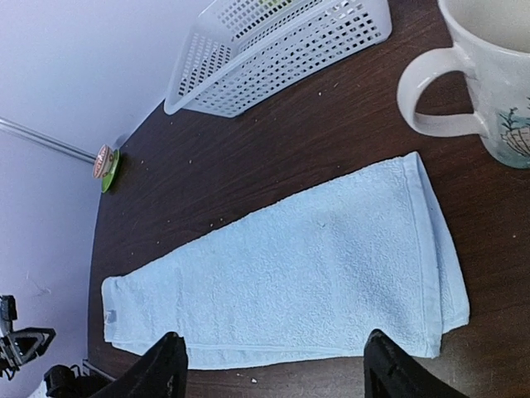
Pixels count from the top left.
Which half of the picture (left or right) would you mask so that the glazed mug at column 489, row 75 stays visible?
left
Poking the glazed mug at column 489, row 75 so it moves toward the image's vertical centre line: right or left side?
right
